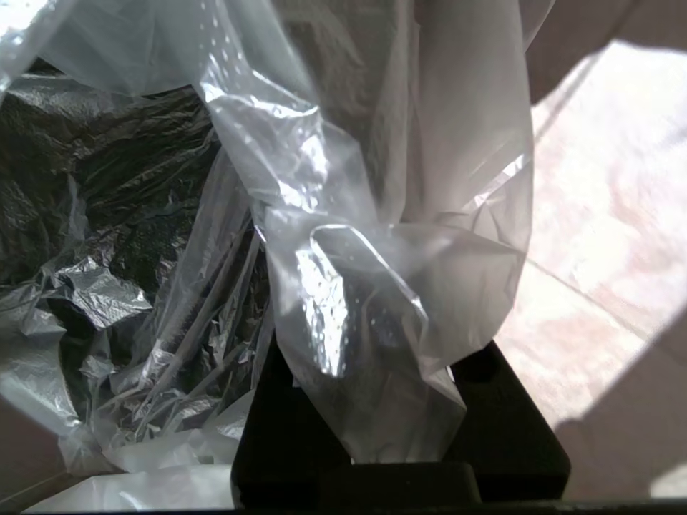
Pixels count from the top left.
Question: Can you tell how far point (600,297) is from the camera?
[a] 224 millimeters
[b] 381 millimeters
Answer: b

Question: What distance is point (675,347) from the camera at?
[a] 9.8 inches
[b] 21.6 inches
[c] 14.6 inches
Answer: c

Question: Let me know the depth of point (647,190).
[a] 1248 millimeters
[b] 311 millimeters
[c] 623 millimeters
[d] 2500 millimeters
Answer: b

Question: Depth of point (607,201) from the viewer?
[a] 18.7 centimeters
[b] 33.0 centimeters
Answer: b

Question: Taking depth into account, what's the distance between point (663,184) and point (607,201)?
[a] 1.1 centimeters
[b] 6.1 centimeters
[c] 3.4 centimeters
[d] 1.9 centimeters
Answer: c

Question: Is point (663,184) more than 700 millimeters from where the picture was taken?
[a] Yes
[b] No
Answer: b

